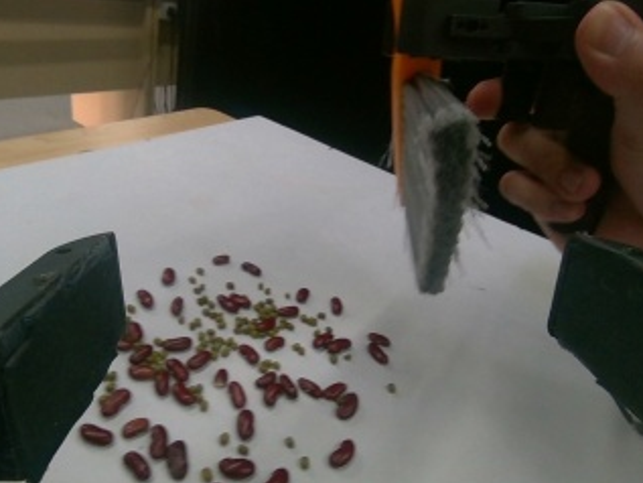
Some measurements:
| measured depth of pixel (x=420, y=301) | 0.340 m. |
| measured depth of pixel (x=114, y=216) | 0.341 m. |
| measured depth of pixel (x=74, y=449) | 0.185 m. |
